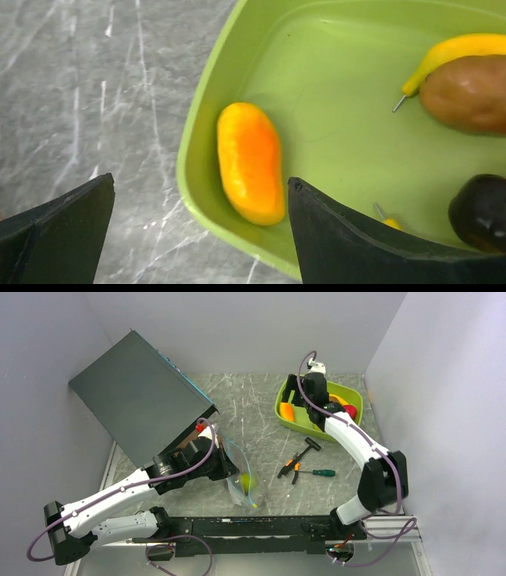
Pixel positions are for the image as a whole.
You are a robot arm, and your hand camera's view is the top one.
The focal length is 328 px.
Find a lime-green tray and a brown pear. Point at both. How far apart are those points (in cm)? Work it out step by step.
Lime-green tray: pixel (353, 106), depth ≈ 33.4 cm
Brown pear: pixel (474, 94), depth ≈ 25.6 cm
Difference across the image ≈ 6.3 cm
Depth difference = 33.4 − 25.6 = 7.8 cm
Distance = √(difference across the image² + depth difference²) = √(6.3² + 7.8²) = 10.0 cm
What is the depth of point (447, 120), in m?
0.28
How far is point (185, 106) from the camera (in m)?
0.38
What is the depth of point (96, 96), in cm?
41.7
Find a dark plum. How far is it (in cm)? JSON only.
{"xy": [489, 212], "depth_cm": 24.1}
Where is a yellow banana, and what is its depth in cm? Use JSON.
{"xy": [459, 47], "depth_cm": 28.6}
